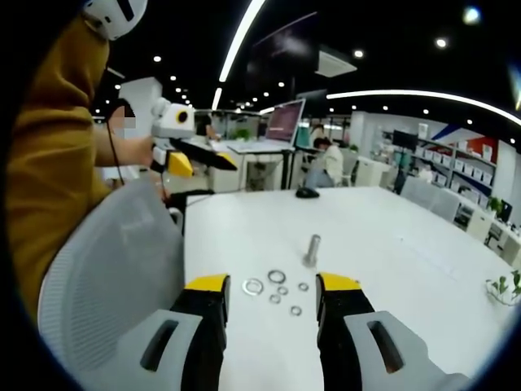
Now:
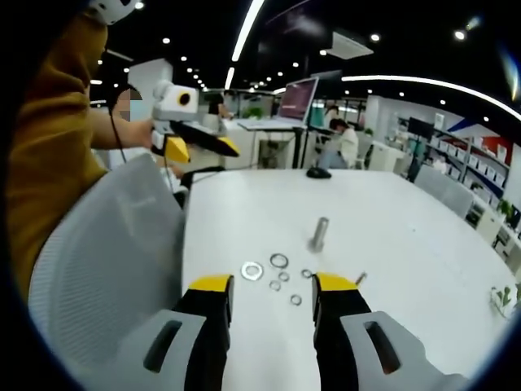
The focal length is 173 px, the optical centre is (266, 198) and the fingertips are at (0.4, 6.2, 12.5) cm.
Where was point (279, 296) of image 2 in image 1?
[279, 308]
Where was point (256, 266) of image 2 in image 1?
[255, 283]
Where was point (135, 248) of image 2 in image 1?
[139, 268]
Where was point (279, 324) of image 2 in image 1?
[281, 333]
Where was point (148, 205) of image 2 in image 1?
[150, 226]
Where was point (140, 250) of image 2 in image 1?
[144, 271]
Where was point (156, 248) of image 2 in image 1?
[158, 268]
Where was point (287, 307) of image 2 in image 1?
[287, 317]
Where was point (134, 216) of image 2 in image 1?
[137, 236]
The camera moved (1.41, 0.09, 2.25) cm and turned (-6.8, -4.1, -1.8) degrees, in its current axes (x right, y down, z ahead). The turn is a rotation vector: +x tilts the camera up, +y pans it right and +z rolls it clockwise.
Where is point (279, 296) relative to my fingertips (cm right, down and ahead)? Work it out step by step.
Match in image 1: (279, 308)
Lens distortion: too large to triangulate
Depth by eye ≈ 21.9 cm
Right of the camera ≈ 1.9 cm
Down from the camera ≈ 13.9 cm
From the fingertips = (right, down, depth) − fingertips = (1.9, 13.9, 21.9) − (0.4, 6.2, 12.5) = (1.5, 7.7, 9.4) cm
Between the fingers? no
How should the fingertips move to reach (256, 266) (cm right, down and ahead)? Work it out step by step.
Match in image 1: (255, 283)
Lens distortion: small
Corrected for the turn = (255, 283) rotated by (6.8, 4.1, 1.8) degrees = (265, 258)
Disparity in x = 265 − 256 = 9 px, too small to triangulate
Depth by eye ≈ 26.5 cm
Right of the camera ≈ -1.6 cm
Down from the camera ≈ 11.0 cm
From the fingertips = (right, down, depth) − fingertips = (-1.6, 11.0, 26.5) − (0.4, 6.2, 12.5) = (-2.0, 4.8, 14.0) cm
Between the fingers? no
